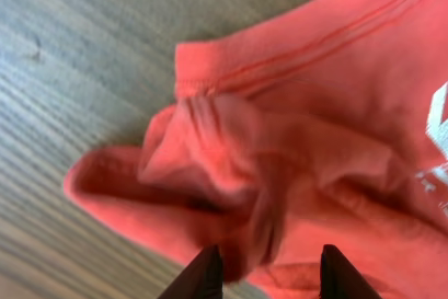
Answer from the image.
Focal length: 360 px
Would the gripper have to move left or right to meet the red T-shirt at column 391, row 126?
right
